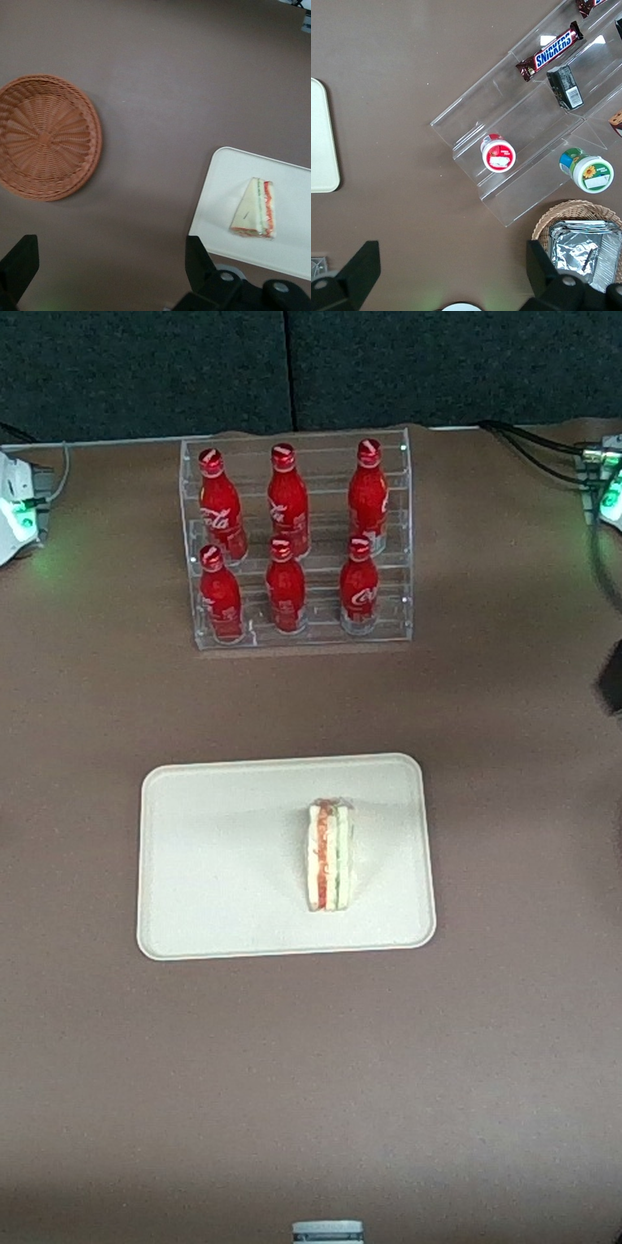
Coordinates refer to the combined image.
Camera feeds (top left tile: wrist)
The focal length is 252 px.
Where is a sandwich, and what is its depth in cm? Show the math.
Pixel: (255, 208)
Opposite edges: (252, 236), (255, 177)
Size in the image = √((255 − 252)² + (236 − 177)²) = 59 px
Physical size ≈ 14.0 cm
Depth = focal length × physical size / size in the image = 252 × 14.0 / 59 = 59.8 cm
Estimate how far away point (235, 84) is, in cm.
59.4
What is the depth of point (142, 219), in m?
0.637
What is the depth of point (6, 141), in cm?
62.7
